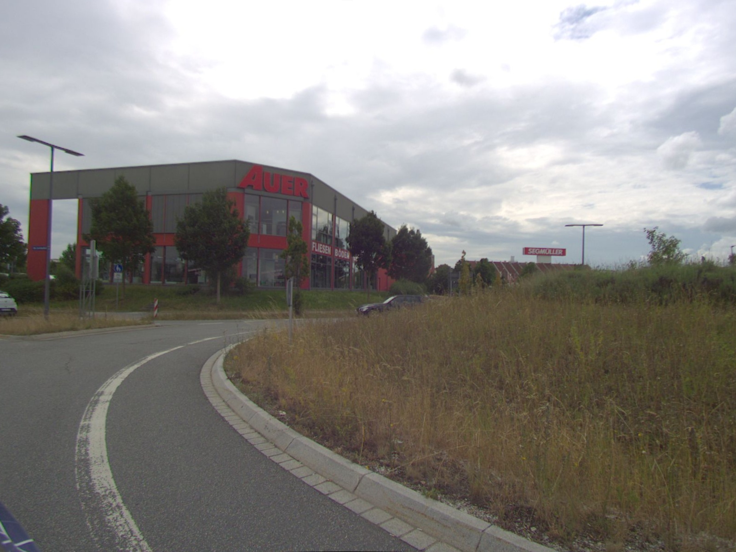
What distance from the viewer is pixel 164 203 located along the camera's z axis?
40.5 meters

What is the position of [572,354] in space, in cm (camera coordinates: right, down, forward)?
(264, 99, 607)

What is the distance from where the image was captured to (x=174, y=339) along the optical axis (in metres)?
13.5

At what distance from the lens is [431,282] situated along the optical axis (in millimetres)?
79734

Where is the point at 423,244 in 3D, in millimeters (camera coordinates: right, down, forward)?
(7091, -4024, 59410)

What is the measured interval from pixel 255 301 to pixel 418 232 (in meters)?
32.1

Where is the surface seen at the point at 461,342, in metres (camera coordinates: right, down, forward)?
(1.46, 1.02, 7.32)

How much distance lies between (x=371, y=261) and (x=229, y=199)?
13347 mm

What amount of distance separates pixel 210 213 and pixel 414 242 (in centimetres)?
3310

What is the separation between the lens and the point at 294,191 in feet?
138

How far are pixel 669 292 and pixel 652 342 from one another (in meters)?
3.47

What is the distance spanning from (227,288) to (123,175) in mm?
11258

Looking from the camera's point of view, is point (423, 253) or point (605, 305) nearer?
point (605, 305)

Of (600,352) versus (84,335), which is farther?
(84,335)

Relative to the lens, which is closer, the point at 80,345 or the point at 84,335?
the point at 80,345

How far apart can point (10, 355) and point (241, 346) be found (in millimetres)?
5094

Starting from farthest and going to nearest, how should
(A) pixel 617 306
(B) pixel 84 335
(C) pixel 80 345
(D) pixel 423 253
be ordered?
(D) pixel 423 253
(B) pixel 84 335
(C) pixel 80 345
(A) pixel 617 306

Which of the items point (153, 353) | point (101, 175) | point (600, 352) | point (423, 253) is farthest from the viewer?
point (423, 253)

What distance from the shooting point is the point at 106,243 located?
34.3m

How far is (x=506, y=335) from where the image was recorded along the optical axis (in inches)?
295

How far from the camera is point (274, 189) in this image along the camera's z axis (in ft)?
134

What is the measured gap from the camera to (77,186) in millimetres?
43270

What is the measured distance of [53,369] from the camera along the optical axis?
8.03m
